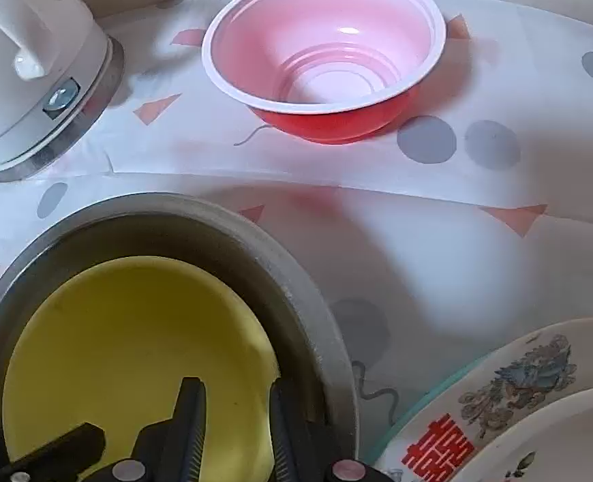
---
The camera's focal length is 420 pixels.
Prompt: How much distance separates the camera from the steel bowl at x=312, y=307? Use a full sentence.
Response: The camera is separated from the steel bowl at x=312, y=307 by 12.5 cm.

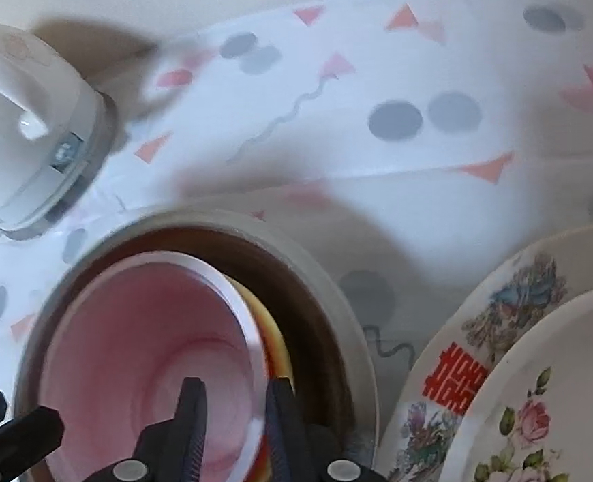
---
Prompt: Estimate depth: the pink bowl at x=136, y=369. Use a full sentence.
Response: Along the camera's viewing axis, the pink bowl at x=136, y=369 is 17.2 cm out.

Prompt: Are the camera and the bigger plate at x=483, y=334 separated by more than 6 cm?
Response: yes

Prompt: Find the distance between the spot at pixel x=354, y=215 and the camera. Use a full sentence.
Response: The spot at pixel x=354, y=215 lies at roughly 20.5 cm from the camera.

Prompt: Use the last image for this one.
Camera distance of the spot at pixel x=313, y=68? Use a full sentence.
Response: Along the camera's viewing axis, the spot at pixel x=313, y=68 is 26.0 cm out.

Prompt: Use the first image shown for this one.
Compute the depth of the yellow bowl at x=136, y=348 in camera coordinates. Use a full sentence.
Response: The camera is separated from the yellow bowl at x=136, y=348 by 15.2 cm.

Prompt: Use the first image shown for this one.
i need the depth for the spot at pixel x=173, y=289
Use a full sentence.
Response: The image puts the spot at pixel x=173, y=289 at a depth of 14.9 cm.

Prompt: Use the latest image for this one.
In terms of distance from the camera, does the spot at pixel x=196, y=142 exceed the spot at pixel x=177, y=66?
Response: no

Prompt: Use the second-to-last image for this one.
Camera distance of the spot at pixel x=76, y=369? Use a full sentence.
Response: The estimated depth of the spot at pixel x=76, y=369 from the camera is 14.8 cm.

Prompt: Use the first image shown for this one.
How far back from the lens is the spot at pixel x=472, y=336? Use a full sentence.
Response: The range from the camera to the spot at pixel x=472, y=336 is 15.6 cm.

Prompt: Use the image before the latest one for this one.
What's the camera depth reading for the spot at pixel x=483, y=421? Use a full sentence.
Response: The spot at pixel x=483, y=421 has a depth from the camera of 11.6 cm.

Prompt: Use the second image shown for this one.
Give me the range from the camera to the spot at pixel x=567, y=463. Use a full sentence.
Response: The camera sees the spot at pixel x=567, y=463 at a depth of 11.8 cm.

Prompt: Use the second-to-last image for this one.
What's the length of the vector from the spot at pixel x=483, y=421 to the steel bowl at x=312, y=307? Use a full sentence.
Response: The real-world distance between the spot at pixel x=483, y=421 and the steel bowl at x=312, y=307 is approximately 6.7 cm.

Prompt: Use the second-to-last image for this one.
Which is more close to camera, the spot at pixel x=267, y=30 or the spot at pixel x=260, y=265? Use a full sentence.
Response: Comparing how far the spot at pixel x=267, y=30 and the spot at pixel x=260, y=265 are from the camera, the nearer is the spot at pixel x=260, y=265.

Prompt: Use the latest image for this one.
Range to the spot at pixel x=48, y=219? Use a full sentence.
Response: The camera's distance to the spot at pixel x=48, y=219 comes out to 28.6 cm.

